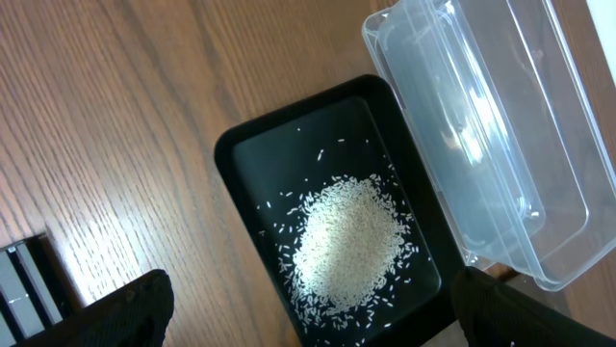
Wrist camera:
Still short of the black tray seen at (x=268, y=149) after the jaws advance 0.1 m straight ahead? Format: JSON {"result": true}
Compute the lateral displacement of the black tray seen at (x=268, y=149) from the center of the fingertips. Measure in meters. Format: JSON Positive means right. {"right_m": -0.04}
